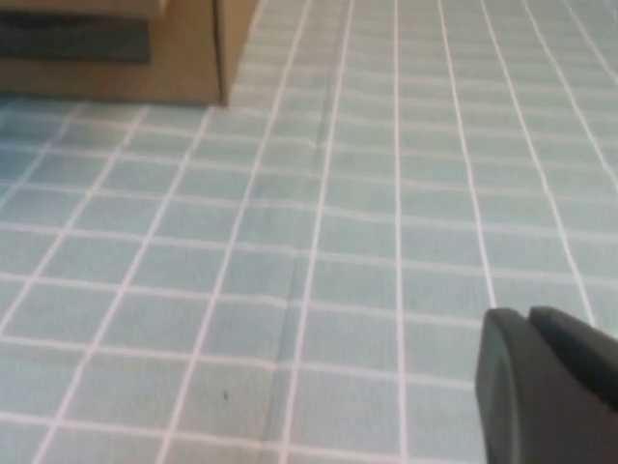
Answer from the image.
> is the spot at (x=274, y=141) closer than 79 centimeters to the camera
yes
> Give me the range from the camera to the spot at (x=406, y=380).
The depth is 26.1 centimeters.
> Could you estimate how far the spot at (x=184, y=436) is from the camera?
Its depth is about 23.9 centimeters.
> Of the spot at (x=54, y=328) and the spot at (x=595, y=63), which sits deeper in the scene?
That's the spot at (x=595, y=63).
